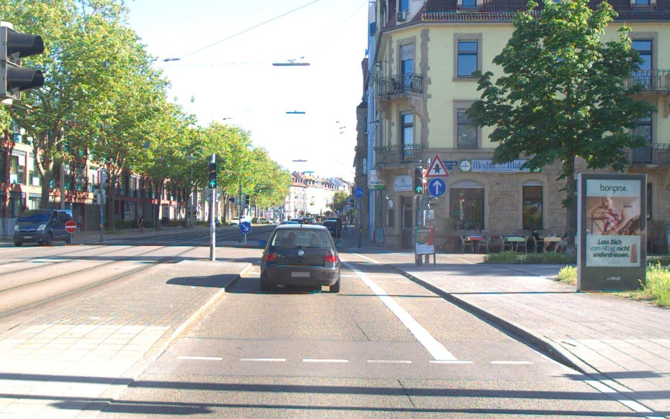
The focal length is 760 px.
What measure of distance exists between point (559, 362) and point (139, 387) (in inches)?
181

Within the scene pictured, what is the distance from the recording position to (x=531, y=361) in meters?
8.60

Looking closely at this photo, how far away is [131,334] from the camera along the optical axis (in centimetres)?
960

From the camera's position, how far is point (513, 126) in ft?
88.1

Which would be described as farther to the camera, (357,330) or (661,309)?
(661,309)

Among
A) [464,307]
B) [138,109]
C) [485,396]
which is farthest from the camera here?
[138,109]

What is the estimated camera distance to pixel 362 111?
71.3 meters

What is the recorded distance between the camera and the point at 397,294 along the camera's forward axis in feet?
53.8

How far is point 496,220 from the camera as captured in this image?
3984cm

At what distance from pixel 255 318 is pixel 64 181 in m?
52.6

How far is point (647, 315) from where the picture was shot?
476 inches

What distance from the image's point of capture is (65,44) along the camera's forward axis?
49.3 metres

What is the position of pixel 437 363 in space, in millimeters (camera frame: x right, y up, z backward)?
(1144, -1631, -8491)

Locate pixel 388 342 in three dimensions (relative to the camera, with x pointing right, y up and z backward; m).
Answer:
(0.70, -1.65, -9.98)

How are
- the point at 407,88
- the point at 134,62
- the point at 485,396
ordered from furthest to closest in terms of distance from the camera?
the point at 134,62, the point at 407,88, the point at 485,396

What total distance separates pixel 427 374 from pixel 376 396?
1.23 m

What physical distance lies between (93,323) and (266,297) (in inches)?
212

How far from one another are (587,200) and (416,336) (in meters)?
6.99

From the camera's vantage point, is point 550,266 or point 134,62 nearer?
point 550,266

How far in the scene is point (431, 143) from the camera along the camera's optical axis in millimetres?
40094

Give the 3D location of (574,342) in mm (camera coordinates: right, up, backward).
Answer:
(2972, -1574, -9482)

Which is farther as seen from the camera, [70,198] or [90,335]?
[70,198]

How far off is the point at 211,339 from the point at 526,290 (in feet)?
28.0
